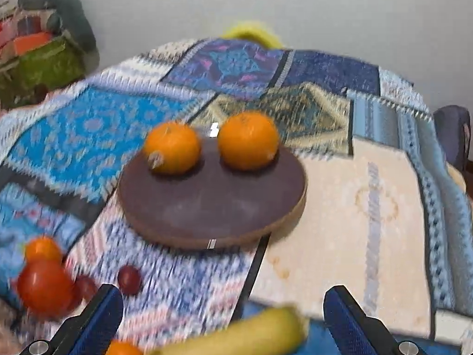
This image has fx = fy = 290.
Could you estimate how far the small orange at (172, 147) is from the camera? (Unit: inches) Around 11.2 in.
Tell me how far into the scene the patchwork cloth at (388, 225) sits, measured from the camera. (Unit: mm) Around 261 mm.
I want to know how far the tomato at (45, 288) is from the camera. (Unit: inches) Around 7.2 in.
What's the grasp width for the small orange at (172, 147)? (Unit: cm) Around 6.2 cm.
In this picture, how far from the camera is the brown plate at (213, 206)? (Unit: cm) Around 27.9 cm.
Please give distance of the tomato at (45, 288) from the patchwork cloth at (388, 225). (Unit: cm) Around 31.8 cm.
